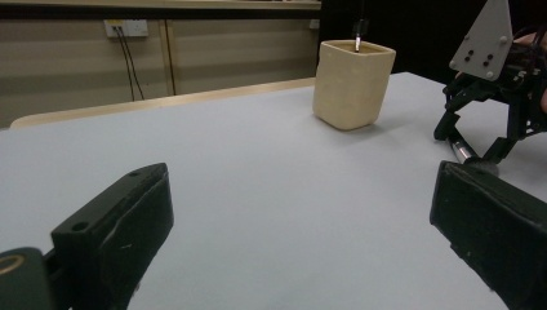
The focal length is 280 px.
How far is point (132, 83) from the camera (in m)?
1.377
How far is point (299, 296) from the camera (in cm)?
18.9
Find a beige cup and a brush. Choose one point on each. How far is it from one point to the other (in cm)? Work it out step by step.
Beige cup: at (351, 83), depth ≈ 35.8 cm
Brush: at (462, 153), depth ≈ 34.4 cm
Offset across the image ≈ 16.1 cm
Depth offset = 35.8 − 34.4 = 1.4 cm
Total distance = √(offset across the image² + depth offset²) = √(16.1² + 1.4²) = 16.2 cm
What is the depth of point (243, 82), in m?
1.712
